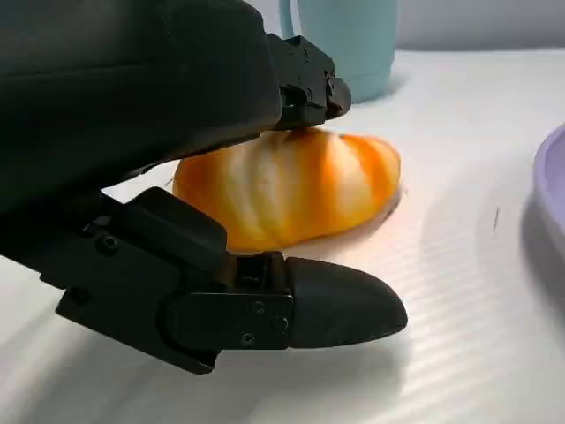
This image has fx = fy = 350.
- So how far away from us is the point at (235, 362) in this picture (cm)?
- 12.2 centimetres
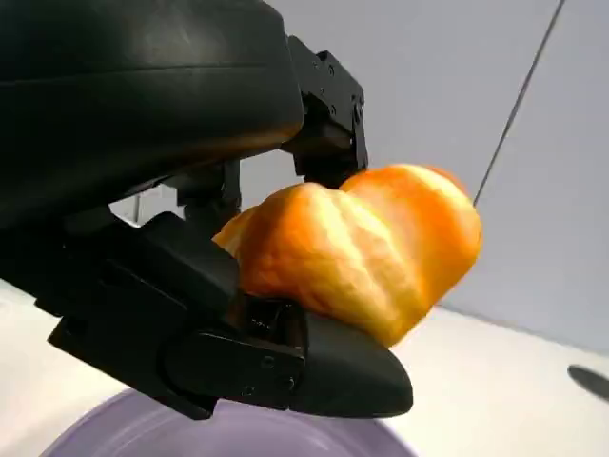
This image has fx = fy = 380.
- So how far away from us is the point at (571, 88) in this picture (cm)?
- 33.9 centimetres
